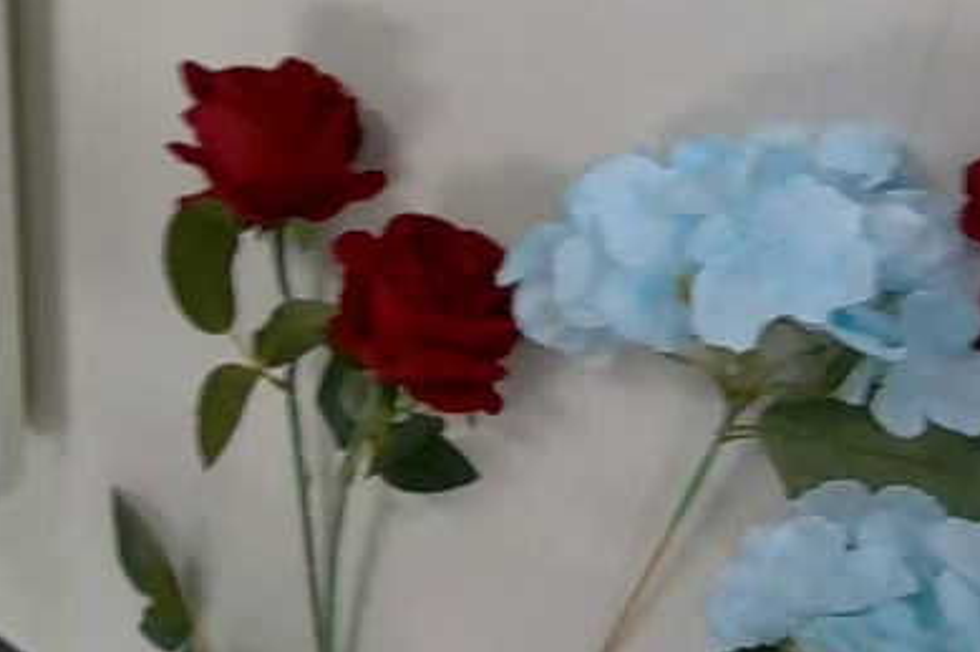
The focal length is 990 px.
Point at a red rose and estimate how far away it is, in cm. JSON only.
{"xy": [293, 139], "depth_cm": 41.2}
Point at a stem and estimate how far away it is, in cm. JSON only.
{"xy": [699, 474], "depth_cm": 37.7}
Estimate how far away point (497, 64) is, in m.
0.404
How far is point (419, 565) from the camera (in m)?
0.494
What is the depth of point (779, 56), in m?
0.344
